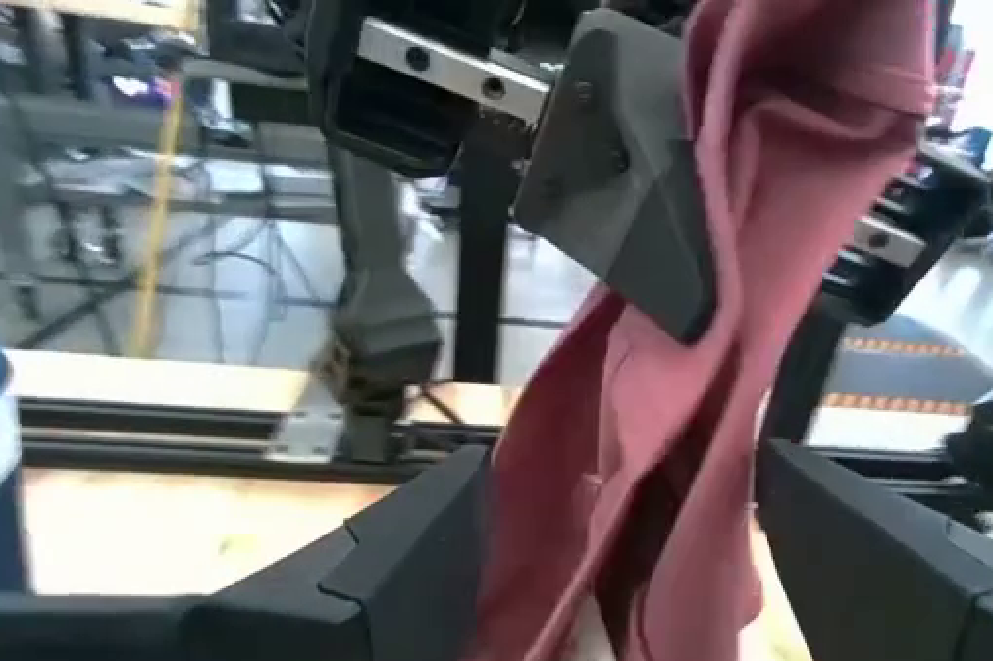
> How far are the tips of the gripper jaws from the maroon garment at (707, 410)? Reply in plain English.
The separation between the fingertips and the maroon garment at (707, 410) measures 2.1 cm.
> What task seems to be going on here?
Robot arms seem to be handling a piece of reddish cloth, perhaps to fold it or spread it out.
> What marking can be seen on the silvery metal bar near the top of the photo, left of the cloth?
The bar has dark round holes in it that look like screw holes.
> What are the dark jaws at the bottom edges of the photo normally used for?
They are used to grip and hold objects.
